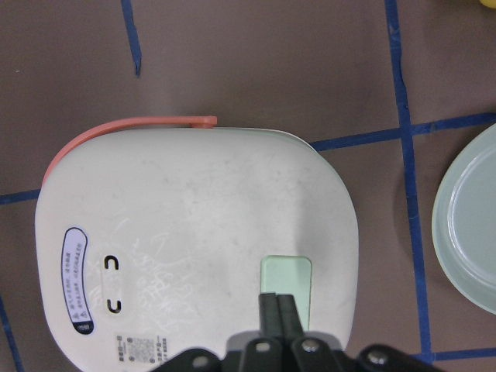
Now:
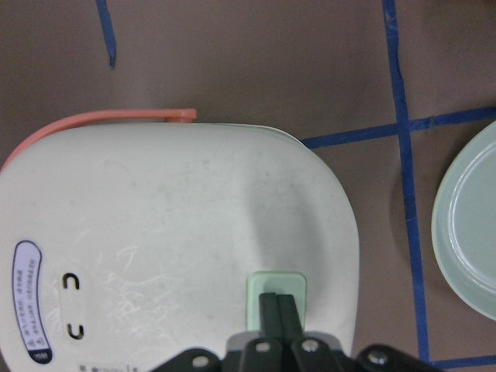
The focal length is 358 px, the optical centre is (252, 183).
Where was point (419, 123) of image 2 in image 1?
[421, 128]
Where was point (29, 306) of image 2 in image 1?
[75, 284]
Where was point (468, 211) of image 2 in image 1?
[467, 210]
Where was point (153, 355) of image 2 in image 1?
[179, 327]
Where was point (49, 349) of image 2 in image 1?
[91, 321]
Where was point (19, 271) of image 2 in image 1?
[68, 254]
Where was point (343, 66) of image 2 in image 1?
[350, 74]
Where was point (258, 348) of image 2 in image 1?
on the gripper
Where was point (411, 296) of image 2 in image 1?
[413, 290]
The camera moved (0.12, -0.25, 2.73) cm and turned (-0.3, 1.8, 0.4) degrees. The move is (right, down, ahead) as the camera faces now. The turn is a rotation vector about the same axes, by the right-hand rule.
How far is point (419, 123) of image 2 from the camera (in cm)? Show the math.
Same point in image 1: (421, 128)
Lens distortion: small
Corrected for the turn = (421, 128) rotated by (0.3, -1.8, -0.4) degrees = (407, 126)
Shift in x = 407 - 419 = -12 px
Pixels from centre = 407 - 252 = 155 px
Depth = (focal length · move right - pixels from centre · move ahead) / shift = (358 · 0.12 - 155 · 2.73) / (-12) = (42.96 - 423.15) / (-12) = -380.19 / (-12) = 31.7 cm
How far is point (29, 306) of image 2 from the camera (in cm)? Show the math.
Same point in image 1: (75, 284)
Lens distortion: small
Corrected for the turn = (75, 284) rotated by (0.3, -1.8, -0.4) degrees = (62, 285)
Shift in x = 62 - 29 = 33 px
Pixels from centre = 62 - 252 = -190 px
Depth = (focal length · move right - pixels from centre · move ahead) / shift = (358 · 0.12 - (-190) · 2.73) / 33 = (42.96 - (-518.7)) / 33 = 561.66 / 33 = 17.0 cm
